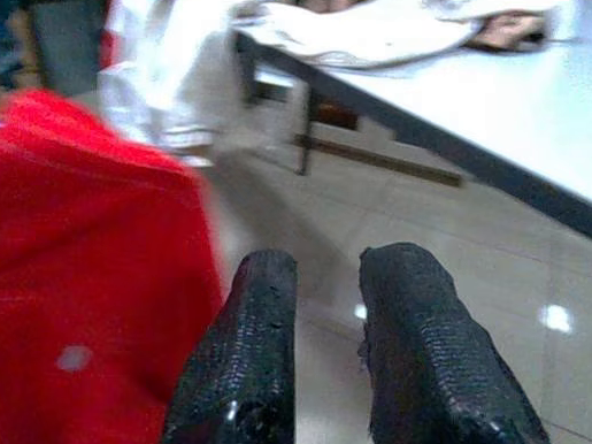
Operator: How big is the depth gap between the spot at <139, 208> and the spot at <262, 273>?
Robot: about 6.9 cm
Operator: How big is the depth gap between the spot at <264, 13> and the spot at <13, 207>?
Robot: about 30.1 cm
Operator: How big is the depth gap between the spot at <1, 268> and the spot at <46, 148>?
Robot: about 2.3 cm
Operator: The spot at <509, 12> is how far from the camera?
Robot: about 40.9 cm
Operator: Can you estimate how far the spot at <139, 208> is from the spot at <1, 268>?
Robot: about 5.2 cm
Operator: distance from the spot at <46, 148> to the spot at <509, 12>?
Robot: about 41.6 cm
